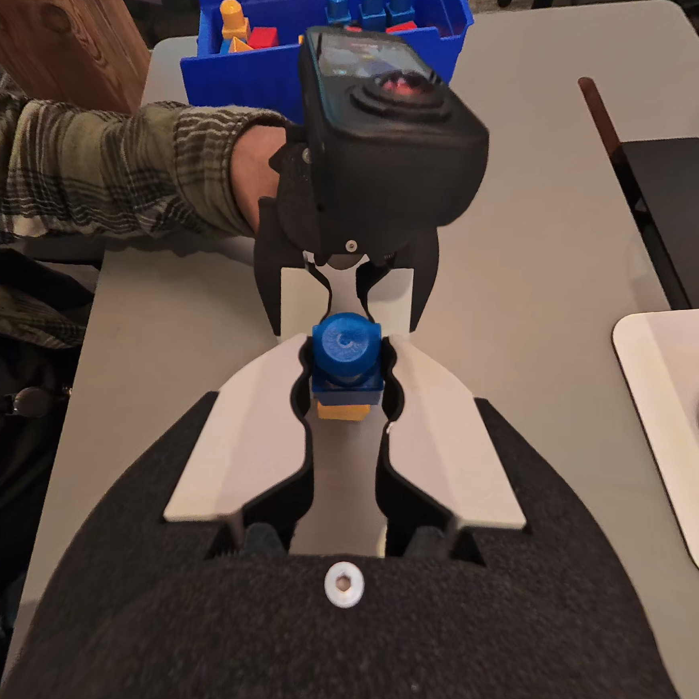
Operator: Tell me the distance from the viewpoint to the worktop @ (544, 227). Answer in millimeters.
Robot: 355 mm.
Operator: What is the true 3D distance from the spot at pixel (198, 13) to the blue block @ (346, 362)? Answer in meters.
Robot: 2.56 m.
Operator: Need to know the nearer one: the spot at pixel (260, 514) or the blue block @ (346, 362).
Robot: The spot at pixel (260, 514).
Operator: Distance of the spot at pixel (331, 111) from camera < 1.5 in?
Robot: No.
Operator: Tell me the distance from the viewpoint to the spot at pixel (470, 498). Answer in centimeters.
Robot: 7 cm.
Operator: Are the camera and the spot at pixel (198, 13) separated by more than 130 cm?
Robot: Yes.
